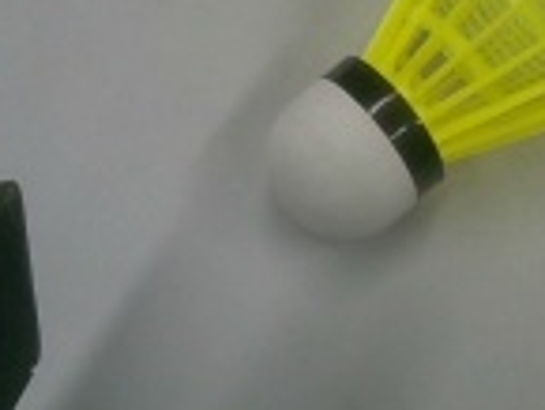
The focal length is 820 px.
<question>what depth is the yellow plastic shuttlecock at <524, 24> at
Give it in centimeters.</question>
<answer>Approximately 12.5 cm.</answer>
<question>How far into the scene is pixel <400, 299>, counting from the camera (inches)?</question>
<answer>It's about 5.6 in away.</answer>
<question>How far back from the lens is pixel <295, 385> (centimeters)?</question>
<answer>13.3 cm or so.</answer>
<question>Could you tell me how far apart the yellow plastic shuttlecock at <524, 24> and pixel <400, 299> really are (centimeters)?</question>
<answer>About 5.1 cm.</answer>
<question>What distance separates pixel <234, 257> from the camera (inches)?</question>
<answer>5.6 in, roughly.</answer>
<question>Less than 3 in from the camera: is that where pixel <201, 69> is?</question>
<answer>no</answer>
